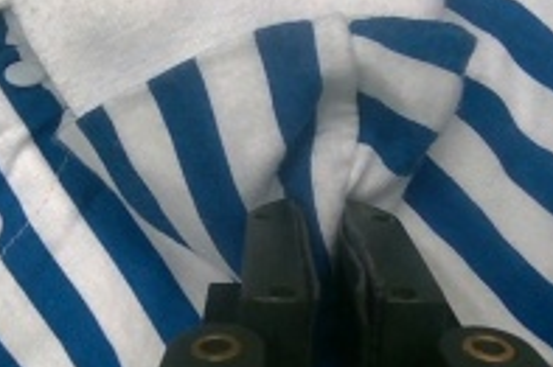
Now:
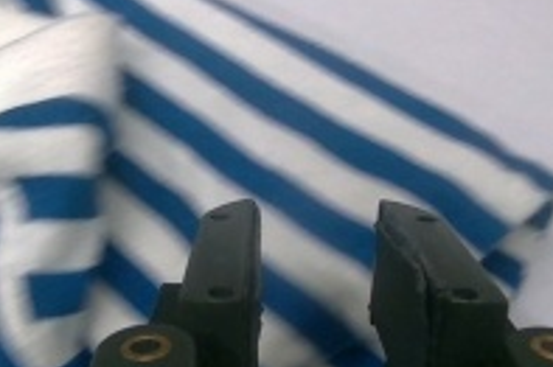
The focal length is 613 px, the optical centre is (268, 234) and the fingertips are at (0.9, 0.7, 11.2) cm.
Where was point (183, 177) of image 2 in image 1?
[491, 78]
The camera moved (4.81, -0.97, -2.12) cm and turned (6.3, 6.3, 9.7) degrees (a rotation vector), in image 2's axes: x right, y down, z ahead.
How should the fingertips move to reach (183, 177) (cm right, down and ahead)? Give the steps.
Match in image 1: (491, 78)
Lens distortion: small
Without the rotation = (491, 78) rotated by (-6.3, -6.3, -9.7) degrees = (391, 124)
Parallax in x = 391 - 183 = 208 px
Pixels from centre = 391 - 268 = 123 px
Depth = (focal length × move right - pixels from centre × move ahead) / parallax = (613 × 4.81 - 123 × (-2.12)) / 208 = (2948.53 - (-260.76)) / 208 = 3209.29 / 208 = 15.4 cm
Right of the camera = (x - centre x) × depth / focal length = (183 - 268) × 15.4 / 613 = -2.1 cm
Down from the camera = (y - centre y) × depth / focal length = (177 - 234) × 15.4 / 613 = -1.4 cm
From the fingertips = (right, down, depth) - fingertips = (-2.1, -1.4, 15.4) - (0.9, 0.7, 11.2) = (-3.0, -2.1, 4.2) cm
If I closed now, would that point be between the fingertips? no
